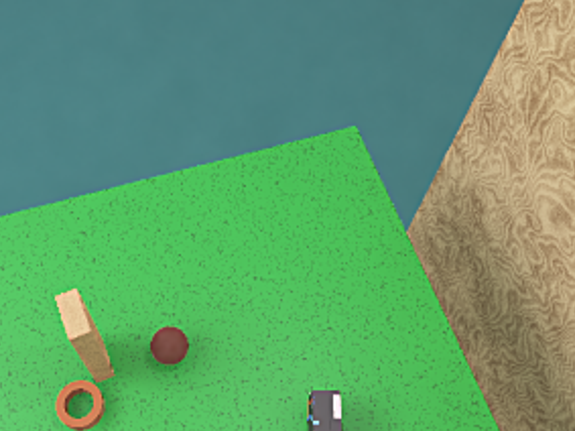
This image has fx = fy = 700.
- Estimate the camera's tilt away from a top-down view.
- approximately 28°
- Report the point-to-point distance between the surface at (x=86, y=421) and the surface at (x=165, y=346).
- approximately 11.4 cm
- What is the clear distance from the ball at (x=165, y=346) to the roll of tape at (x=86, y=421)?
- approximately 6.8 cm
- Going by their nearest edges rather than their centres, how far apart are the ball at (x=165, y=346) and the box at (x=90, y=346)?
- approximately 4.6 cm
